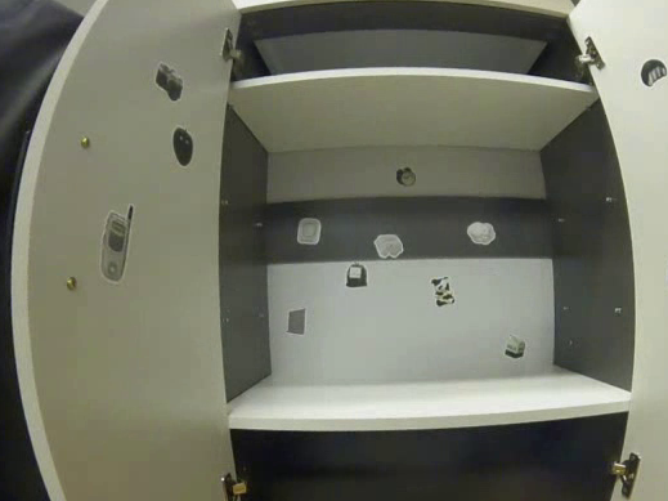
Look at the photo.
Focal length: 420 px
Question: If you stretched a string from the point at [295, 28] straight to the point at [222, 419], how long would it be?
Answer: Approx. 627 mm

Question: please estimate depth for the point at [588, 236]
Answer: Approx. 505 mm

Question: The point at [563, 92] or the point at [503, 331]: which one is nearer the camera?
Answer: The point at [563, 92]

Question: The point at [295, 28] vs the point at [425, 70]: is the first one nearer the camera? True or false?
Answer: False

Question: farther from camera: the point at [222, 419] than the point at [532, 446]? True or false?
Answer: False

